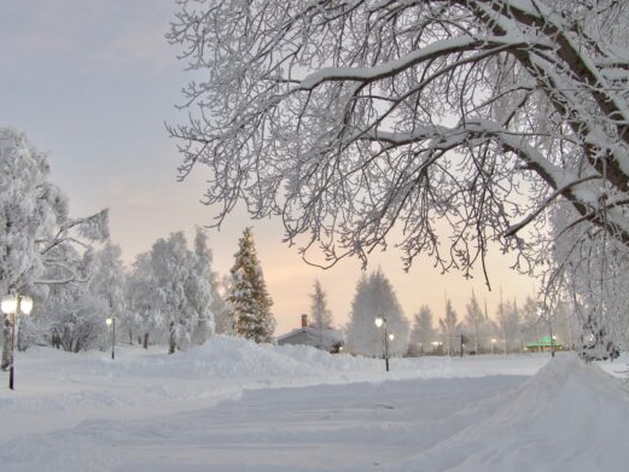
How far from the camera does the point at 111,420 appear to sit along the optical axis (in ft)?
33.0

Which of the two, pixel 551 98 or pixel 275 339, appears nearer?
pixel 551 98

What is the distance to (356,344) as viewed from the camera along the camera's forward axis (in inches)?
2575

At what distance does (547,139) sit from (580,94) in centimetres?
181

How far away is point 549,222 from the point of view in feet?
31.0

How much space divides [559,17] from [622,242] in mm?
2365

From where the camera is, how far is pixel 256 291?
50486 mm

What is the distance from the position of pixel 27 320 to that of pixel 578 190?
40563 mm

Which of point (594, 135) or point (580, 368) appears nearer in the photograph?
point (594, 135)

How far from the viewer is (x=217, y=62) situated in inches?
255

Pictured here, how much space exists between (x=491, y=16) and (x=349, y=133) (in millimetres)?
2227

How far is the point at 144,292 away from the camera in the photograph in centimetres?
4742

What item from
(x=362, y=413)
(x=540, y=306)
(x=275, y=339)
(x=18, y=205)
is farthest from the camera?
(x=275, y=339)

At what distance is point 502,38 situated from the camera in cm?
529

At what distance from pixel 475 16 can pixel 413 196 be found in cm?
295

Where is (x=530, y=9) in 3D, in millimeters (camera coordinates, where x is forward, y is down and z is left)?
(5317, -2144, -2042)

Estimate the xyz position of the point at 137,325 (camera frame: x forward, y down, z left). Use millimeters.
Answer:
(47186, 7416, 14726)

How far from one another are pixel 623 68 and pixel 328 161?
127 inches

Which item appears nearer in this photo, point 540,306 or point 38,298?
point 540,306

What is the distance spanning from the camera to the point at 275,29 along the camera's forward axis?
6145mm

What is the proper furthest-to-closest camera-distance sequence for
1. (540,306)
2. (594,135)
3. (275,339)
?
(275,339), (540,306), (594,135)

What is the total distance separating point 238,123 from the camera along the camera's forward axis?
6275 mm

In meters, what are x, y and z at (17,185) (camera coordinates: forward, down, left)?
(25.23, -2.25, 13.17)
